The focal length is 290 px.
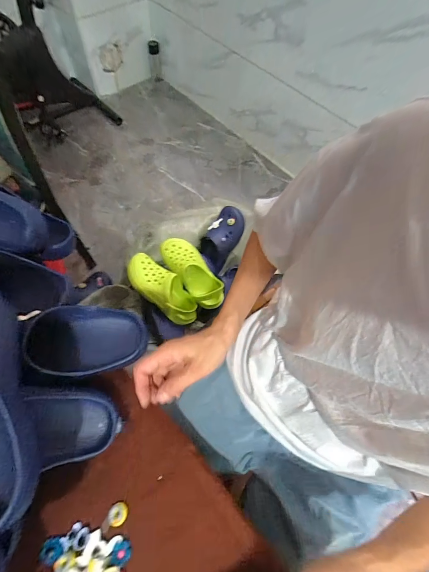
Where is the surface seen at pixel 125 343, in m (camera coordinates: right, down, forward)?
(-0.142, 0.091, 0.455)

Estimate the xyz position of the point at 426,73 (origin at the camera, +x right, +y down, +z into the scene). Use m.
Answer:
(0.761, -0.764, 1.029)

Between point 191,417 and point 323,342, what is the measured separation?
322 millimetres

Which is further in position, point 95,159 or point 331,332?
point 95,159

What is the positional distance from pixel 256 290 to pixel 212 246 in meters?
0.720

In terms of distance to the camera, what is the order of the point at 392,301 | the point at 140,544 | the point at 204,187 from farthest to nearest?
1. the point at 204,187
2. the point at 140,544
3. the point at 392,301

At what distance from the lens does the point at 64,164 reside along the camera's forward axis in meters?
1.521

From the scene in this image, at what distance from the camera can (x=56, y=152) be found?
152.9cm

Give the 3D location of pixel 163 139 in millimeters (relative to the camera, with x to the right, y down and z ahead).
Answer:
(-304, -878, 1708)

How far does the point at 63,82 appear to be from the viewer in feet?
5.209

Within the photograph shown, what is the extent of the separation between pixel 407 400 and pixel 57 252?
584 millimetres

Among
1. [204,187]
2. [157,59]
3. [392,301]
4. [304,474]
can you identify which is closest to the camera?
[392,301]

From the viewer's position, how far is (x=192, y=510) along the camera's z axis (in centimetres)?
39.9

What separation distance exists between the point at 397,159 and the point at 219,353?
0.841 feet

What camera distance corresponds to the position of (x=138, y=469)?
0.407m

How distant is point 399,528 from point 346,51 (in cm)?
138.5

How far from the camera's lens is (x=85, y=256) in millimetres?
1248

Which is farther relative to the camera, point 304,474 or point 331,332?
point 304,474

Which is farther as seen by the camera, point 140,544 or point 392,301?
point 140,544

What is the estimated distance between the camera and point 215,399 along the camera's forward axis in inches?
21.17

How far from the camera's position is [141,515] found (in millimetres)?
389

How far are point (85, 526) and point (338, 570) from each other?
307 mm

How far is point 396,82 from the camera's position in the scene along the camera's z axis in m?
1.051
